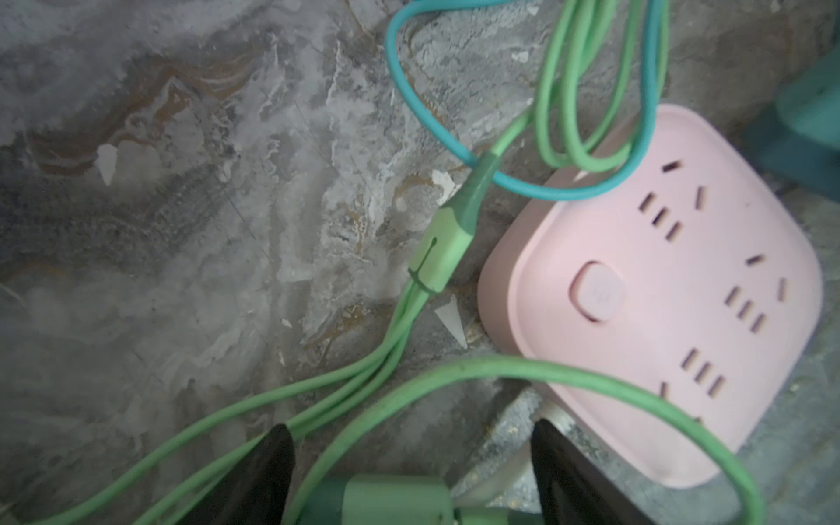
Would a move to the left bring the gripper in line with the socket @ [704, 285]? Nope.
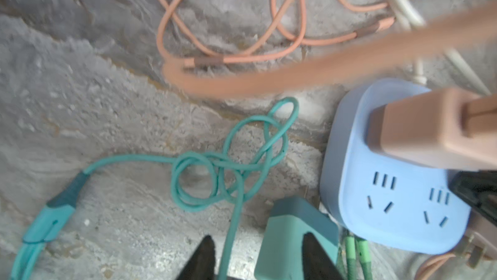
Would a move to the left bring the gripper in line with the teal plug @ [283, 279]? Nope.
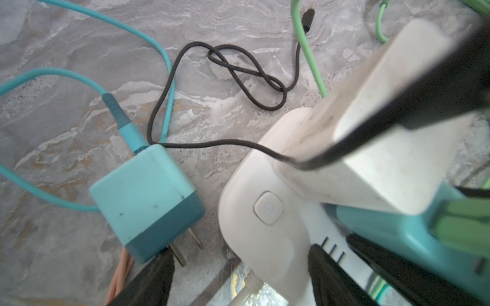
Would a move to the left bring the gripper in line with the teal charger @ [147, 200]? Yep.
